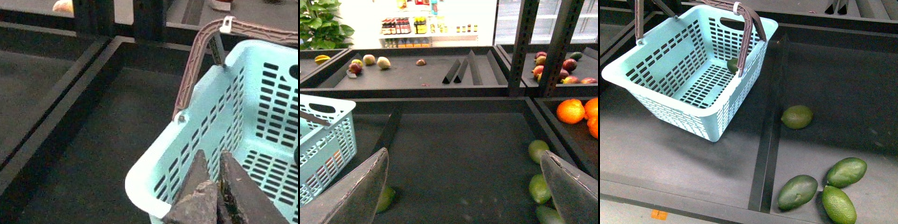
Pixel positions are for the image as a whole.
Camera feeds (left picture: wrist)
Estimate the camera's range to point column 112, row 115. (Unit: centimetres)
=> It's 76.4cm away.
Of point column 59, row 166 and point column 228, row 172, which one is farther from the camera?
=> Point column 59, row 166 is the farther one.
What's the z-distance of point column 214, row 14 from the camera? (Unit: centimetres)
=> The depth is 114.3cm.
